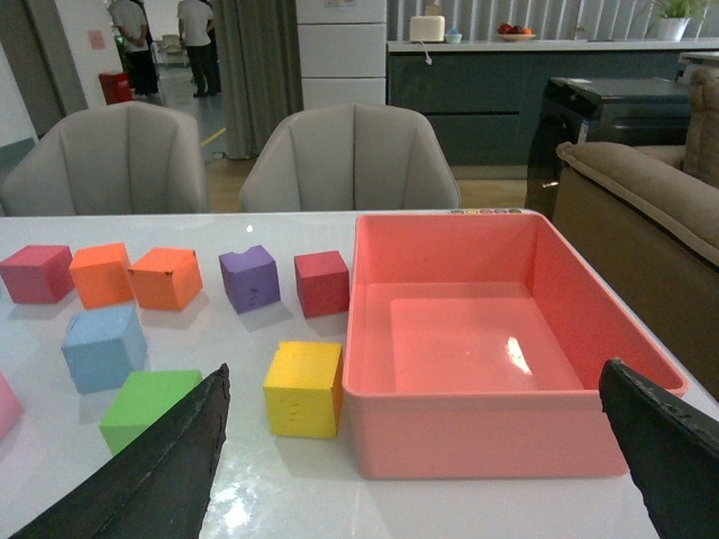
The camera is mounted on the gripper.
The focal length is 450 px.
Question: In standard image coordinates, where y grows downward, which of the purple cube at <251, 280> or the green block at <148, 393> has the larger y value?
a) the purple cube
b) the green block
Answer: b) the green block

Question: To drag the green block at <148, 393> toward the middle of the image, which side of it do you hold, left or right?
a) left
b) right
Answer: b) right

Question: If only the right half of the picture were kept, would the purple cube at <251, 280> be cropped out?
a) no
b) yes
Answer: b) yes

Question: The purple cube at <251, 280> would end up on which side, right or left, if the picture were turned through 360°?
a) left
b) right
Answer: a) left

Question: Is the green block at <148, 393> more or less of a hazard to an arm working on the right side of the view than to one on the left?
a) more
b) less
Answer: b) less

